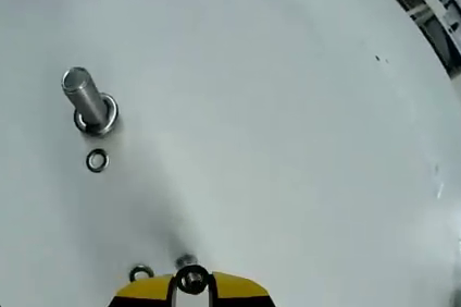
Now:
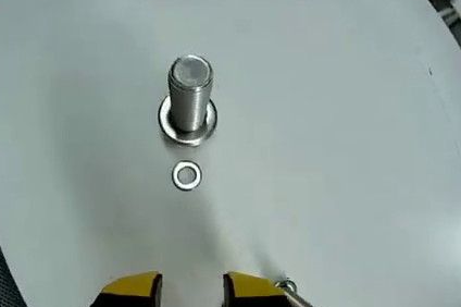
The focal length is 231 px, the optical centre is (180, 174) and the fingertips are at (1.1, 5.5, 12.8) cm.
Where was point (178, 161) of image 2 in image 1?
[91, 150]
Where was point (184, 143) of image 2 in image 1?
[94, 134]
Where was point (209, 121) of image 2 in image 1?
[110, 113]
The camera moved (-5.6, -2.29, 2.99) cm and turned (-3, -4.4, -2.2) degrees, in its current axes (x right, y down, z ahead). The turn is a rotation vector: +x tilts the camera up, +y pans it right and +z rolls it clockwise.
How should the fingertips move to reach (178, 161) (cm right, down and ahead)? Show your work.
In image 1: (91, 150)
Lens distortion: too large to triangulate
Estimated depth ≈ 15.3 cm
Right of the camera = (x - centre x) · depth / focal length = (178 - 180) · 15.3 / 231 = -0.1 cm
Down from the camera = (y - centre y) · depth / focal length = (161 - 174) · 15.3 / 231 = -0.9 cm
Offset = (right, down, depth) - fingertips = (-0.1, -0.9, 15.3) - (1.1, 5.5, 12.8) = (-1.2, -6.4, 2.5) cm
Would the fingertips close on that exact spot? no
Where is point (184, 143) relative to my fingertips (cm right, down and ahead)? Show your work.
In image 1: (94, 134)
Lens distortion: too large to triangulate
Estimated depth ≈ 14.2 cm
Right of the camera = (x - centre x) · depth / focal length = (184 - 180) · 14.2 / 231 = 0.2 cm
Down from the camera = (y - centre y) · depth / focal length = (143 - 174) · 14.2 / 231 = -1.9 cm
Offset = (right, down, depth) - fingertips = (0.2, -1.9, 14.2) - (1.1, 5.5, 12.8) = (-0.9, -7.4, 1.4) cm
Would the fingertips close on that exact spot? no
